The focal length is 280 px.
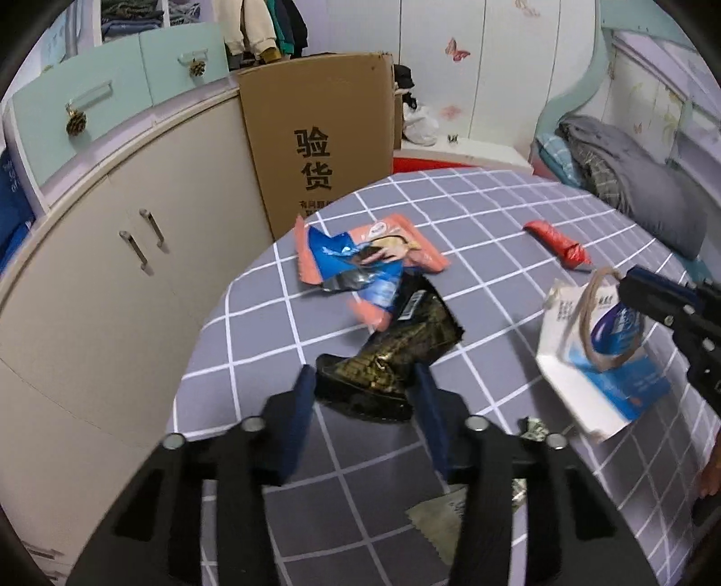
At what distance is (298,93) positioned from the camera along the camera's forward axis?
0.605 metres

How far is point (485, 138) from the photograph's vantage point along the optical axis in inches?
47.66

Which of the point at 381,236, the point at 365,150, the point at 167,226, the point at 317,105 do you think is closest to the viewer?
the point at 381,236

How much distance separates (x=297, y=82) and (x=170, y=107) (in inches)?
14.20

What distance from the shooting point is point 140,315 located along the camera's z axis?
0.456 m

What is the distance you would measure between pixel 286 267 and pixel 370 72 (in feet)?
2.277

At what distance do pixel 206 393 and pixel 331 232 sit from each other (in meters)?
0.136

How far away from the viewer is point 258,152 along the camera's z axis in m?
0.762

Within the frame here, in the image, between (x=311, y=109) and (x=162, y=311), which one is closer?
(x=162, y=311)

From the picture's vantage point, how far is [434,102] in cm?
110.8

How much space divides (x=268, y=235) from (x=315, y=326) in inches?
39.18

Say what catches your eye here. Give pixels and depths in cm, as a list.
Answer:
- orange packet [405,243]: 16.8 cm
- dark gold wrapper [392,355]: 10.9 cm

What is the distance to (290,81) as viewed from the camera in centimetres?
57.3

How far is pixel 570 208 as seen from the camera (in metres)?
0.229

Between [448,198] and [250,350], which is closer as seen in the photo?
[250,350]

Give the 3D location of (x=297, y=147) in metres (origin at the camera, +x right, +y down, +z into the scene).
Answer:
(-0.201, -0.472, 0.744)

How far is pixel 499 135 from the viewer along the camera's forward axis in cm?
117.3

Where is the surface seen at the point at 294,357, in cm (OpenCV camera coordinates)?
(-3.4, 2.8, 13.4)
